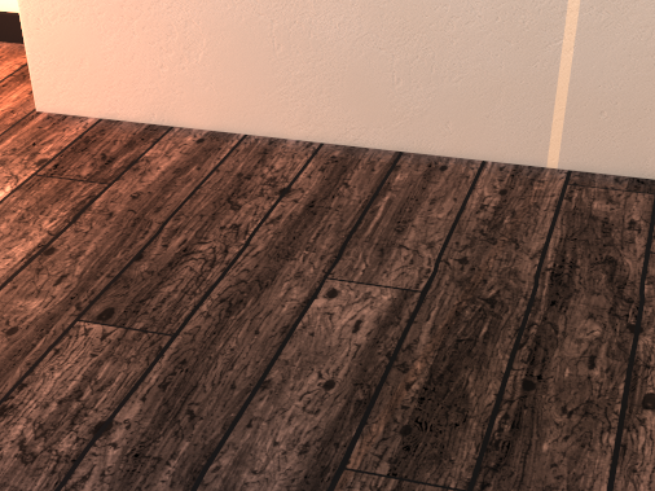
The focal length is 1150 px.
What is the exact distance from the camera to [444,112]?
9.48 ft

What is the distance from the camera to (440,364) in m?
2.13

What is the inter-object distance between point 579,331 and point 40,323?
1058 mm

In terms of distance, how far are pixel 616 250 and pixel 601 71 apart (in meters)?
0.47

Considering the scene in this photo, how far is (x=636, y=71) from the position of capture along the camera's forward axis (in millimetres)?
2700

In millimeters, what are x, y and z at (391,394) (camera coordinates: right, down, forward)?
(115, 267, 2049)

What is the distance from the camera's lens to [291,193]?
2769 millimetres

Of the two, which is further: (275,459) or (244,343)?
(244,343)

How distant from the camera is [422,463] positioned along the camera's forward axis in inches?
74.2

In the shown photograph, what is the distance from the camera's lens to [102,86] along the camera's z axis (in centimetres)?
314

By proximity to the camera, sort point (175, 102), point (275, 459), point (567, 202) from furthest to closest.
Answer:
point (175, 102)
point (567, 202)
point (275, 459)

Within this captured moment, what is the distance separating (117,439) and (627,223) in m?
1.30

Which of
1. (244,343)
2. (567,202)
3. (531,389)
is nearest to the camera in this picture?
(531,389)

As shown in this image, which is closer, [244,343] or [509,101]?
[244,343]

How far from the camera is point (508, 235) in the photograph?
2576mm

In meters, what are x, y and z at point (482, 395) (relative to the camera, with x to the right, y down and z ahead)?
(0.28, 0.27, 2.05)

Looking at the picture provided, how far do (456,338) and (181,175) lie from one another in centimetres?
96

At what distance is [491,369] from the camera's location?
6.94ft

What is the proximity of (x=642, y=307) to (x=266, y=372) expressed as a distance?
775 millimetres

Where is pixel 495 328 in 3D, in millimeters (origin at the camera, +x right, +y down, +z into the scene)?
(326, 162, 2239)

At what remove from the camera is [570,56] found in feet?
8.94

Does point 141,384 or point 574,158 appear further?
point 574,158

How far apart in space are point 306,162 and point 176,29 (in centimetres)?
48
